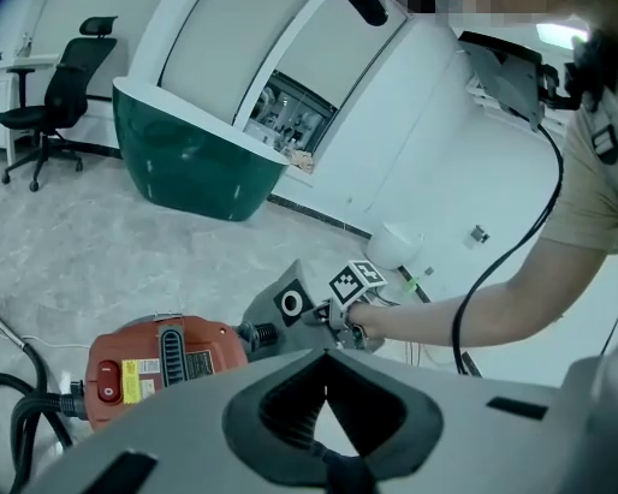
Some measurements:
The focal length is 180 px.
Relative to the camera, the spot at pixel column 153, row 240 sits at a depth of 80.1 centimeters.
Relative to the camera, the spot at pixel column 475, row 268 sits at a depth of 152.1 centimeters.
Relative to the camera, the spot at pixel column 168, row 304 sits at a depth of 62.6 centimeters.
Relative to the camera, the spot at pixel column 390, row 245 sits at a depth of 187.8 centimeters.
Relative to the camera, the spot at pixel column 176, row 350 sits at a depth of 18.8 centimeters.
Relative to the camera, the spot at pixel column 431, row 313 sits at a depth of 23.4 centimeters.
